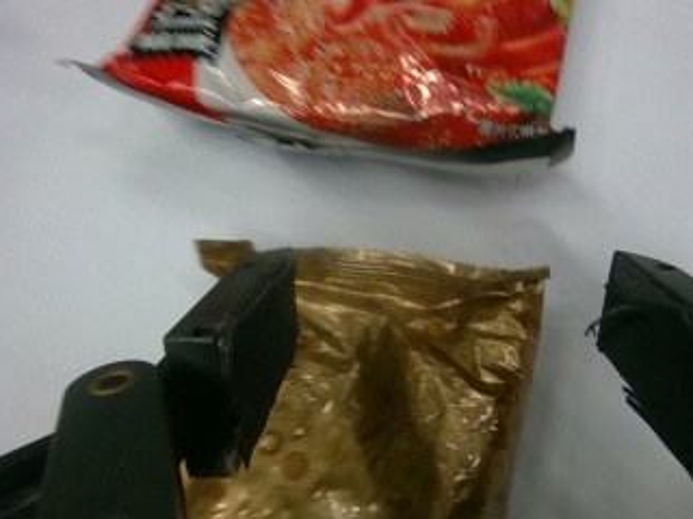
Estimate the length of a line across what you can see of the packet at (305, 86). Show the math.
Real span ≈ 13.3 cm
Edges: (118, 86), (555, 86)
Apparent span = 555 - 118 = 437 px
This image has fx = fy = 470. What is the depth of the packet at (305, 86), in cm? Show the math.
Depth = focal length × real span / apparent span = 470 × 13.3 / 437 = 14.3 cm
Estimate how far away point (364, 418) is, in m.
0.110
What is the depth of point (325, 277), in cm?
12.5
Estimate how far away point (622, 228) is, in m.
0.151
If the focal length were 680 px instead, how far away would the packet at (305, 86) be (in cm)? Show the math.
Depth = focal length × real span / apparent span = 680 × 13.3 / 437 = 20.7 cm
